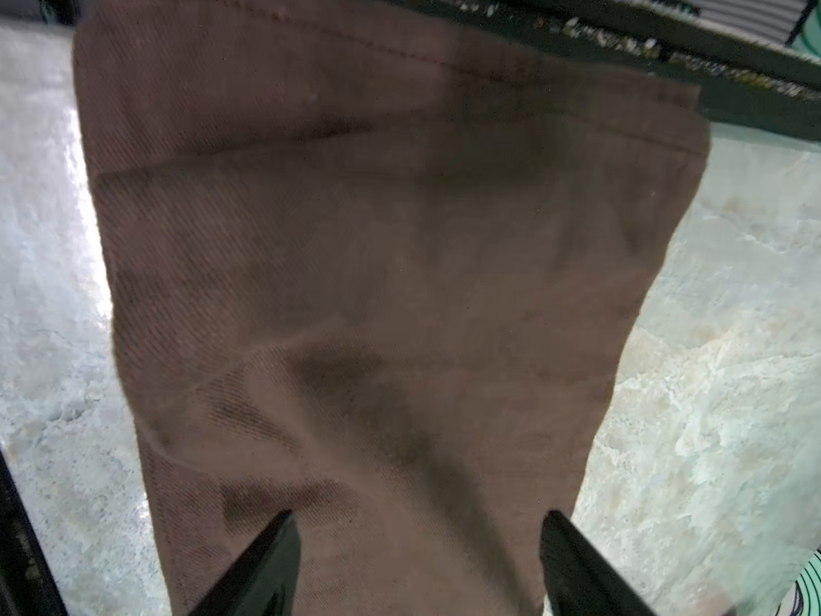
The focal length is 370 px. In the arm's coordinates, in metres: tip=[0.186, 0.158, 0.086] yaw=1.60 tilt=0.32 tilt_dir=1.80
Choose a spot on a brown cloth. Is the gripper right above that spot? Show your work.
Brown cloth: pixel (391, 201)
Where the gripper would land: (365, 383)
Error right in the image ~ 0.009 m
Error up in the image ~ 0.068 m
Image right, in the arm's axes = (cos(yaw), sin(yaw)) = (cos(1.60), sin(1.60)) = (-0.029, 1.000)
Image up, in the arm's axes = (-sin(yaw), cos(yaw)) = (-1.000, -0.029)
Move = error right * image right + error up * image up = 0.009 * (-0.029, 1.000) + 0.068 * (-1.000, -0.029) = (-0.068, 0.007) m
Target = tip + move = (0.186, 0.158) + (-0.068, 0.007) = (0.118, 0.165) m
Distance to move = sqrt((-0.068)**2 + 0.007**2) = 0.068 m
Lined up (within 0.02 m)? 0.068 >= 0.02, so no
